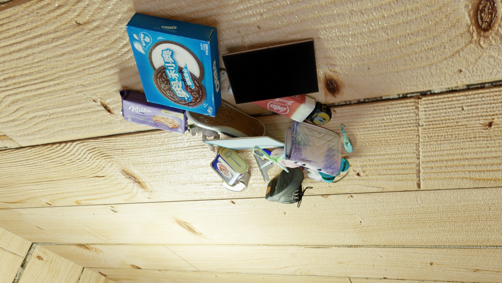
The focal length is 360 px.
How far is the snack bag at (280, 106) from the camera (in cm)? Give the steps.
Opposite edges: (251, 102), (301, 122)
Physical span ≈ 14.1 cm
Span in the image = √((301 - 251)² + (122 - 102)²) = 54 px
Depth = focal length × physical span / span in the image = 360 × 14.1 / 54 = 94.0 cm
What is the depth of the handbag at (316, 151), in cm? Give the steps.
Opposite edges: (284, 138), (341, 156)
Physical span ≈ 16.8 cm
Span in the image = √((341 - 284)² + (156 - 138)²) = 60 px
Depth = focal length × physical span / span in the image = 360 × 16.8 / 60 = 100.8 cm
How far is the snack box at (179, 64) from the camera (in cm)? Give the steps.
Opposite edges: (135, 14), (214, 116)
Physical span ≈ 31.0 cm
Span in the image = √((214 - 135)² + (116 - 14)²) = 129 px
Depth = focal length × physical span / span in the image = 360 × 31.0 / 129 = 86.5 cm
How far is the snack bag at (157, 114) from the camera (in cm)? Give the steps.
Opposite edges: (122, 103), (187, 120)
Physical span ≈ 19.3 cm
Span in the image = √((187 - 122)² + (120 - 103)²) = 67 px
Depth = focal length × physical span / span in the image = 360 × 19.3 / 67 = 103.7 cm
